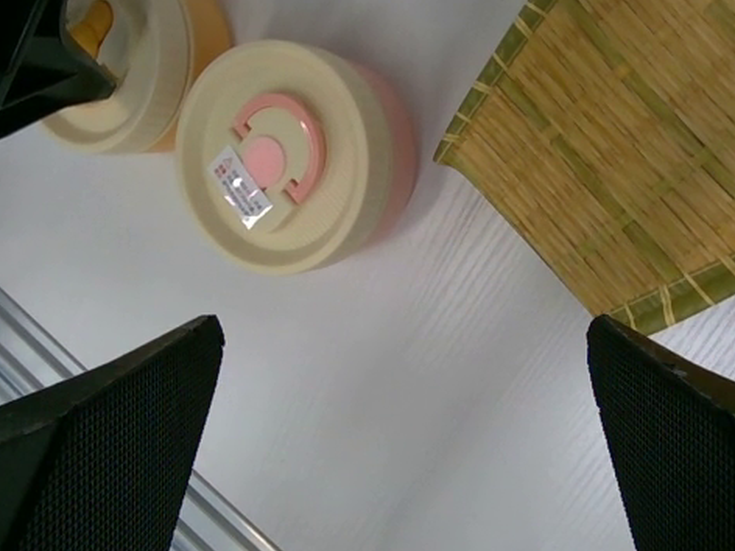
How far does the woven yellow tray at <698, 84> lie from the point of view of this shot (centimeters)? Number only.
26
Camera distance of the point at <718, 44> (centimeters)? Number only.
25
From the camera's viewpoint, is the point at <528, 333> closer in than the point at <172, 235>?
yes
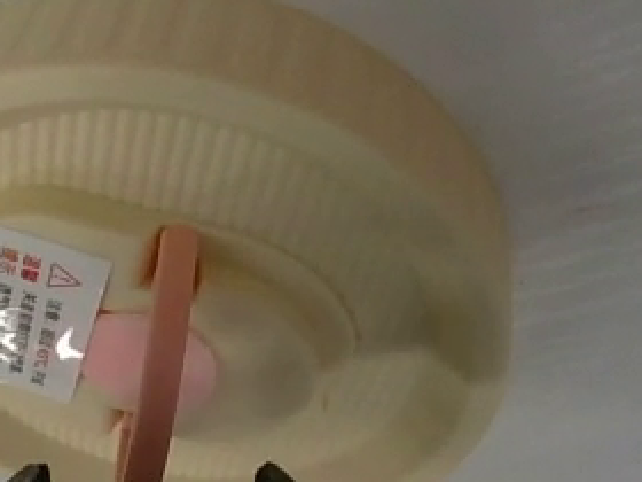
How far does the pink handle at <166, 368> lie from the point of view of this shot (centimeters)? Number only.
12
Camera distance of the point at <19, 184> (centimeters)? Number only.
13
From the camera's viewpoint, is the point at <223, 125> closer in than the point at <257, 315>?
yes
